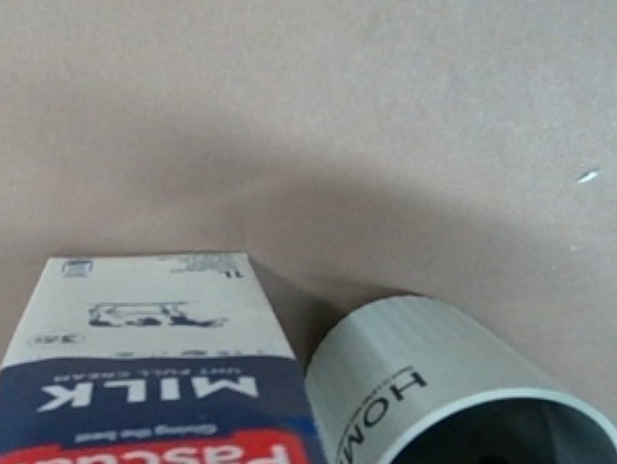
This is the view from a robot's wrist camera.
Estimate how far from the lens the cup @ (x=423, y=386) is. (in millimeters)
228 millimeters
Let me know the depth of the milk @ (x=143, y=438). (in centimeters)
14.3 centimeters
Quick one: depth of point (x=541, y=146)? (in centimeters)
31.0 centimeters
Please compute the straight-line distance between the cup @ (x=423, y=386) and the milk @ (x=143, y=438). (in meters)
0.105 meters
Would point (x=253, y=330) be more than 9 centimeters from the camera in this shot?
yes
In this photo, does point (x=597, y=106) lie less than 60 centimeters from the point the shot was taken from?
yes
